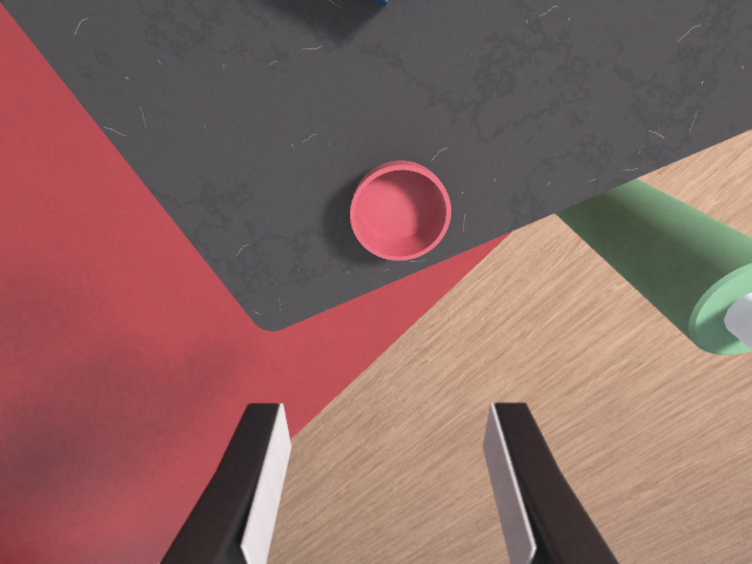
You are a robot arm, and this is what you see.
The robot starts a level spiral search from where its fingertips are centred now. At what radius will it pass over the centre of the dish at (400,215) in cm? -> Approximately 1.5 cm.
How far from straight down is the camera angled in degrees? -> Approximately 30 deg.
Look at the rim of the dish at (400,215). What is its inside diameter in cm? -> Approximately 5.9 cm.
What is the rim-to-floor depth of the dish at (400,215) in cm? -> Approximately 2.3 cm.
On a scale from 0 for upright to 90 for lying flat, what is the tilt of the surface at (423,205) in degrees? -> Approximately 90 deg.
